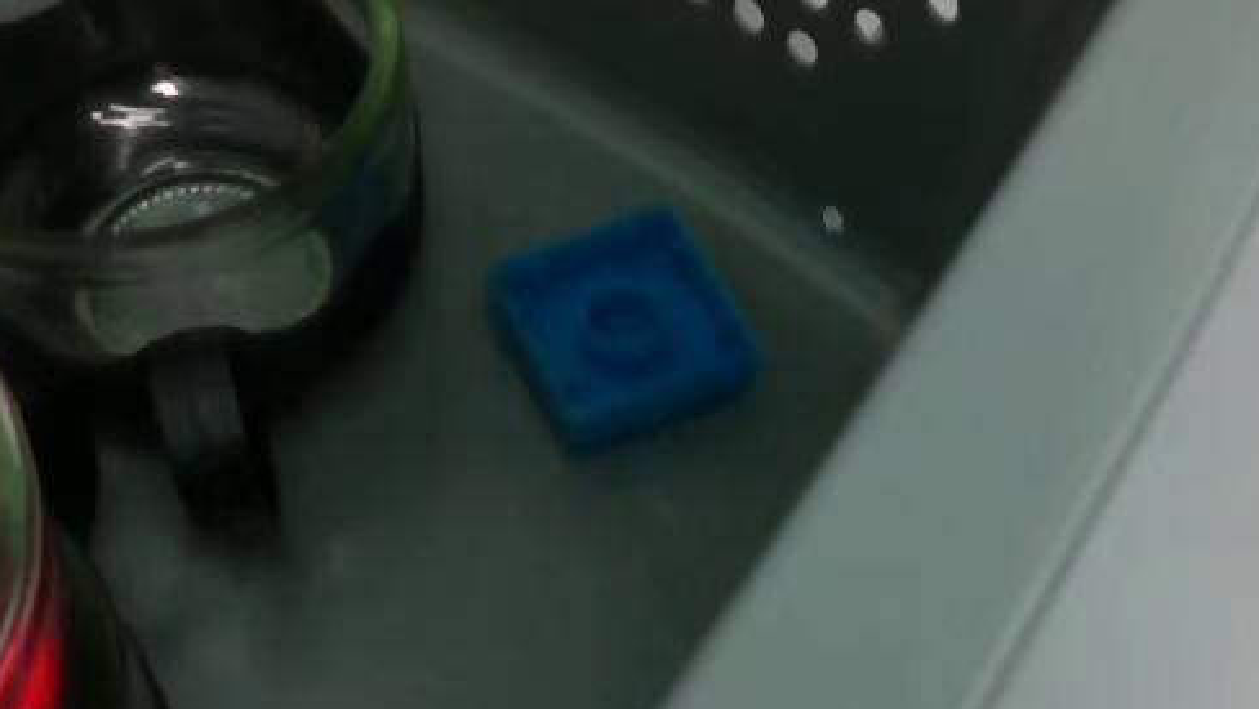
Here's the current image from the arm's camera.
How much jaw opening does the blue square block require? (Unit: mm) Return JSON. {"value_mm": 33}
